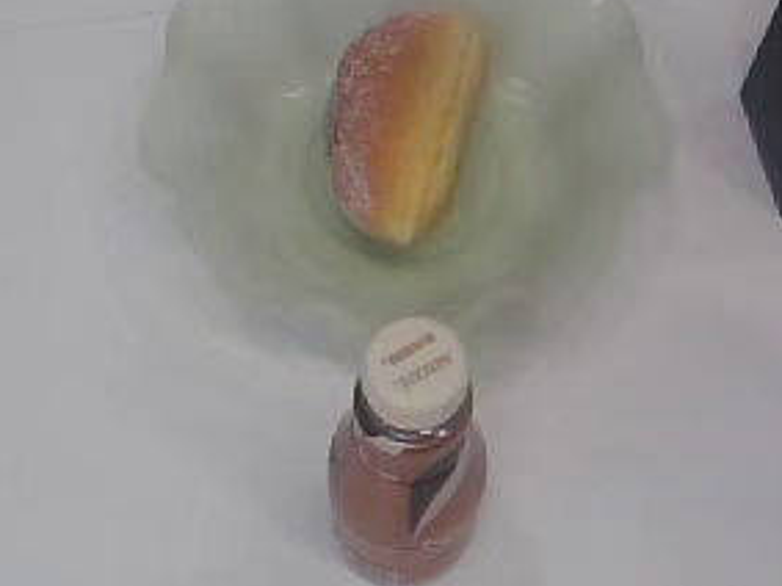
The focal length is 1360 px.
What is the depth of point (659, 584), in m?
0.545
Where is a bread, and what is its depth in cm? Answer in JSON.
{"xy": [407, 89], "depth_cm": 56.2}
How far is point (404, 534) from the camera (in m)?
0.474
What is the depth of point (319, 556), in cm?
54.2
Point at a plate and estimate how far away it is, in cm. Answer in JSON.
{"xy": [565, 150], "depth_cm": 60.9}
